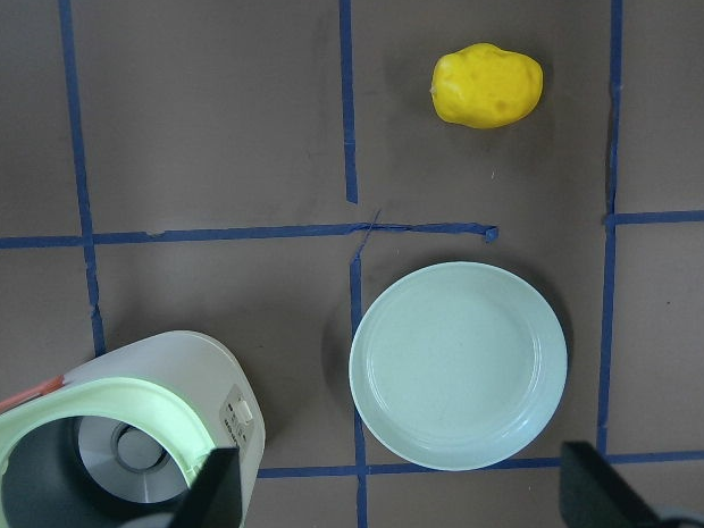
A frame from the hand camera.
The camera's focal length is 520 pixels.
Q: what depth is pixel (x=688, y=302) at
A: Maybe 49 centimeters.
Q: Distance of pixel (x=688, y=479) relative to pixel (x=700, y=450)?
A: Approximately 3 centimeters.
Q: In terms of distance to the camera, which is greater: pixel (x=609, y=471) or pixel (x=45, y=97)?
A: Pixel (x=45, y=97) lies farther out.
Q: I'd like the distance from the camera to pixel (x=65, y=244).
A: 49 centimeters from the camera.
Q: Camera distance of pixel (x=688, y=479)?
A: Looks like 52 centimeters.
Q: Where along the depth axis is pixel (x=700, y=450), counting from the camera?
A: I'd estimate 51 centimeters.
